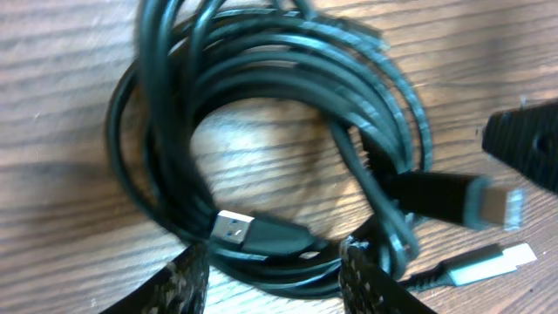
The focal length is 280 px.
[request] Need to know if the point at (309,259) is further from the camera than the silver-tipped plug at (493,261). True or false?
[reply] True
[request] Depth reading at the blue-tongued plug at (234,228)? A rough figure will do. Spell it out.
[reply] Eleven centimetres
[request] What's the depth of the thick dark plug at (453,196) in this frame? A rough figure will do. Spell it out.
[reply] Nine centimetres
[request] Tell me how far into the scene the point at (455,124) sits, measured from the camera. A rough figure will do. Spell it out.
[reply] Seventeen centimetres
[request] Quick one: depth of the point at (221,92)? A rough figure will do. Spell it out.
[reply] Eleven centimetres
